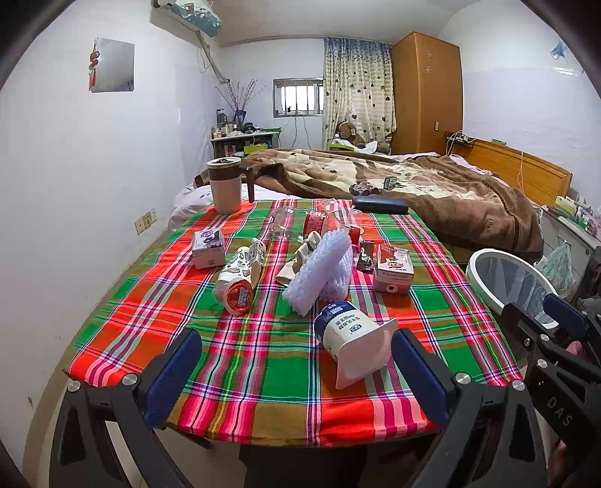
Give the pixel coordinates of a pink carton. (392, 268)
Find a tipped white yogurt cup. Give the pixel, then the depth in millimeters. (352, 344), 160 millimeters
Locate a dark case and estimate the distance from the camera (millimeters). (379, 205), 530 millimeters
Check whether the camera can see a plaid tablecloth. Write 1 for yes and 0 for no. 1
